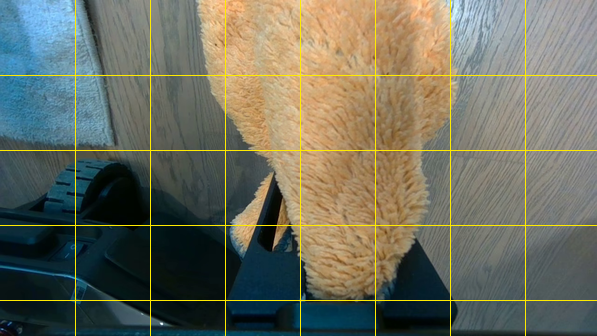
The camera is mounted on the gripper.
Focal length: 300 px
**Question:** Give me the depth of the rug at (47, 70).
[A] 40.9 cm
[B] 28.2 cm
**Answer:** [A]

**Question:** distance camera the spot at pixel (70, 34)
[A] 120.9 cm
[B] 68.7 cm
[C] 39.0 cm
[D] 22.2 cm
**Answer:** [C]

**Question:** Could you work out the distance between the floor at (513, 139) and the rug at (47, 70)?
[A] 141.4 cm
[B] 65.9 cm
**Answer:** [B]

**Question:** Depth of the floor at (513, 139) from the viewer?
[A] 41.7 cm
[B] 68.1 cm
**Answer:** [A]

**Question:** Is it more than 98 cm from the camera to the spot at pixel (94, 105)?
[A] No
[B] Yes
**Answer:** [A]

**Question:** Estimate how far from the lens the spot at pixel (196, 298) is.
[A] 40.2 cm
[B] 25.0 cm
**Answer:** [A]

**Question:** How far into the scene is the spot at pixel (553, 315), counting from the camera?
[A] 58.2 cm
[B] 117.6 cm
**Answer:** [A]

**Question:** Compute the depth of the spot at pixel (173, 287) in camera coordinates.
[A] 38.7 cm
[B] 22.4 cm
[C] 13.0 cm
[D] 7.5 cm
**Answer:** [A]

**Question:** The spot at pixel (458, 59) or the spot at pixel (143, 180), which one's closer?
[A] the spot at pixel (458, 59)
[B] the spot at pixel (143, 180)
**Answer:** [A]

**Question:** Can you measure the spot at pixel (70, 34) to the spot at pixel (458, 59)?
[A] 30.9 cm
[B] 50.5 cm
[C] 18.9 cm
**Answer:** [B]

